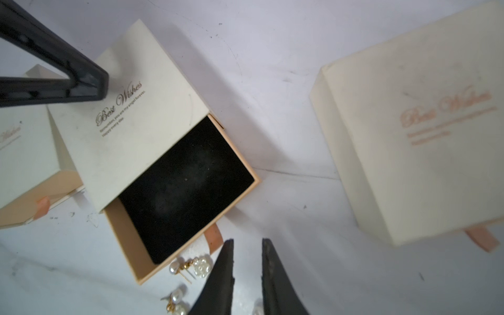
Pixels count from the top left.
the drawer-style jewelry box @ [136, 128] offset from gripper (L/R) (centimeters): 7.2 to the left
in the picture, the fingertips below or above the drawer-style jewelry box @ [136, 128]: below
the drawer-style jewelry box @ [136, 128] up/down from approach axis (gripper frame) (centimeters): 5.0 up
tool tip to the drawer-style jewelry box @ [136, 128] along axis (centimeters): 4.5
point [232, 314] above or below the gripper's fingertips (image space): below
